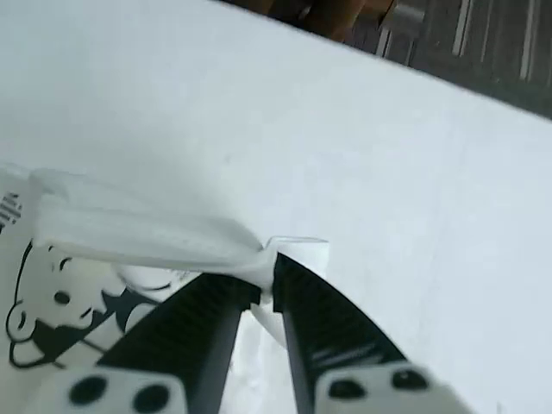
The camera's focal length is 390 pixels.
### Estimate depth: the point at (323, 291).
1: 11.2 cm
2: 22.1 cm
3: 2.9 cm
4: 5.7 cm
1: 11.2 cm

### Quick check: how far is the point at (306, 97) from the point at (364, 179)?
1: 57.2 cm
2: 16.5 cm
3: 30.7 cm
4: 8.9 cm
4: 8.9 cm

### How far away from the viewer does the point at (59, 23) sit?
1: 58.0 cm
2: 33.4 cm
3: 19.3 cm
2: 33.4 cm

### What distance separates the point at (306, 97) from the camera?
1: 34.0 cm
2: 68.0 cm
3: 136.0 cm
1: 34.0 cm

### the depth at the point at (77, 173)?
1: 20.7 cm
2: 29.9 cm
2: 29.9 cm

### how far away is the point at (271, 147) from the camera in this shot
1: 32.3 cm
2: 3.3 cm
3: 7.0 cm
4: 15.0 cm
1: 32.3 cm

